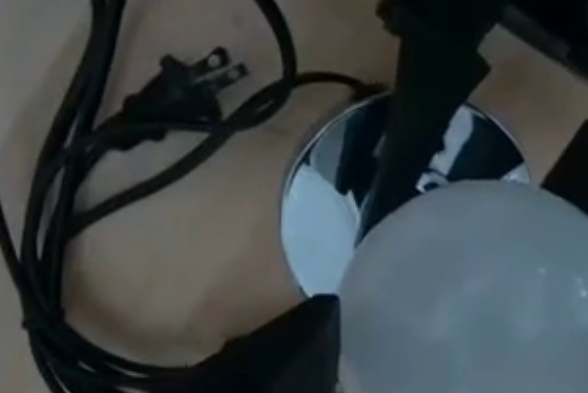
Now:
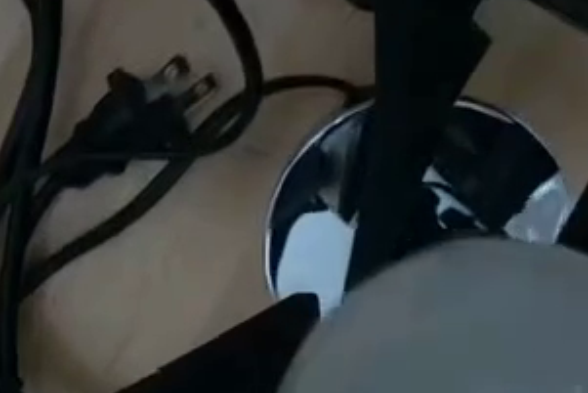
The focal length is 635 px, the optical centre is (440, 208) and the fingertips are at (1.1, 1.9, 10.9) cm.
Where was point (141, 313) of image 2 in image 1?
[167, 263]
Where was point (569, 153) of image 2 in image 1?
[532, 149]
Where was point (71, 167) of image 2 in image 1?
[118, 134]
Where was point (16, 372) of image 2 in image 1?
[60, 303]
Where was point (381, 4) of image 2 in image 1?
[409, 33]
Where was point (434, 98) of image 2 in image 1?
[444, 107]
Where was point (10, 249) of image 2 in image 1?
[63, 196]
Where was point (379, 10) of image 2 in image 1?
[407, 37]
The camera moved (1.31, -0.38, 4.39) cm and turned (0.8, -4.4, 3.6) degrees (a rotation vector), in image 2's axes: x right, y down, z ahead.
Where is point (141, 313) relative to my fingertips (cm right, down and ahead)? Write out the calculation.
Match in image 1: (167, 263)
Lens distortion: small
With the camera's turn undone = (167, 263) rotated by (-0.8, 4.4, -3.6) degrees = (227, 285)
Disparity in x = 227 - 141 = 86 px
Pixels from centre = 227 - 440 = -213 px
Depth = (focal length * move right - pixels from centre * move ahead) / disparity = (635 * 1.31 - (-213) * 4.39) / 86 = (831.85 - (-935.07)) / 86 = 1766.92 / 86 = 20.5 cm
Right of the camera = (x - centre x) * depth / focal length = (141 - 440) * 20.5 / 635 = -9.7 cm
Down from the camera = (y - centre y) * depth / focal length = (313 - 208) * 20.5 / 635 = 3.4 cm
Offset = (right, down, depth) - fingertips = (-9.7, 3.4, 20.5) - (1.1, 1.9, 10.9) = (-10.8, 1.5, 9.6) cm
Would closing now pinch that exact spot? no
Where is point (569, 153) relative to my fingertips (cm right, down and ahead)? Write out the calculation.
Match in image 1: (532, 149)
Lens distortion: small
With the camera's turn undone = (532, 149) rotated by (-0.8, 4.4, -3.6) degrees = (579, 150)
Disparity in x = 579 - 569 = 10 px
Pixels from centre = 579 - 440 = 139 px
Depth = (focal length * move right - pixels from centre * move ahead) / disparity = (635 * 1.31 - 139 * 4.39) / 10 = (831.85 - 610.21) / 10 = 221.64 / 10 = 22.2 cm
Right of the camera = (x - centre x) * depth / focal length = (569 - 440) * 22.2 / 635 = 4.5 cm
Down from the camera = (y - centre y) * depth / focal length = (153 - 208) * 22.2 / 635 = -1.9 cm
Offset = (right, down, depth) - fingertips = (4.5, -1.9, 22.2) - (1.1, 1.9, 10.9) = (3.4, -3.8, 11.3) cm
Would closing now pinch that exact spot? no
